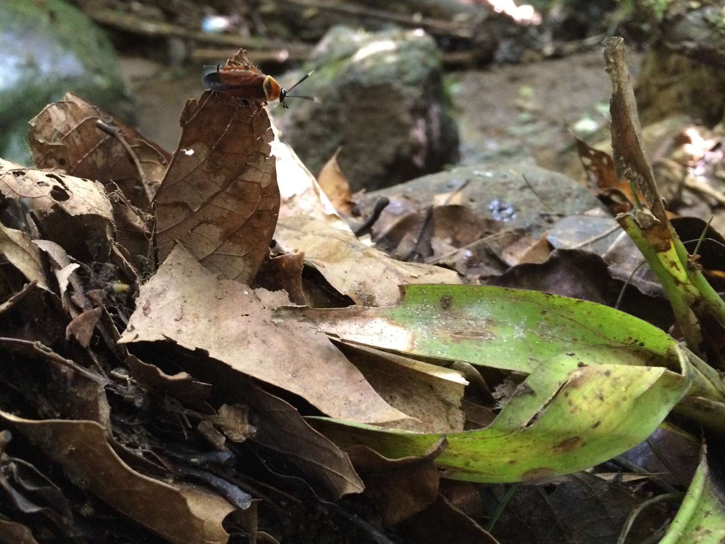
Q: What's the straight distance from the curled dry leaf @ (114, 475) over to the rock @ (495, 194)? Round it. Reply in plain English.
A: 0.23 meters
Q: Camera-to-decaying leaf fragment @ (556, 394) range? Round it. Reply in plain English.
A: About 0.20 meters.
